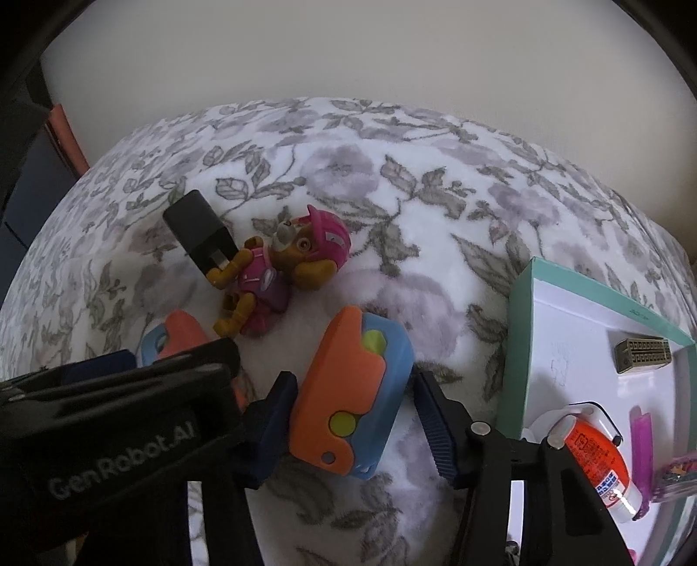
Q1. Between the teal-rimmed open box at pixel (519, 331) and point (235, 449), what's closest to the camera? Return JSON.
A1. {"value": "point (235, 449)"}

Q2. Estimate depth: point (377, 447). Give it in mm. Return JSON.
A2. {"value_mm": 96}

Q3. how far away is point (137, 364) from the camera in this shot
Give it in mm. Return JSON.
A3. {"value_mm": 128}

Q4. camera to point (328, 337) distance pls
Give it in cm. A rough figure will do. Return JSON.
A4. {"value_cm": 11}

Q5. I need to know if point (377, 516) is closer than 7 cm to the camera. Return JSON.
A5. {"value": false}

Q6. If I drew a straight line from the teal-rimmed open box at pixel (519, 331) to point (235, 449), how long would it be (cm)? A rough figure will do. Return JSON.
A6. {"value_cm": 13}

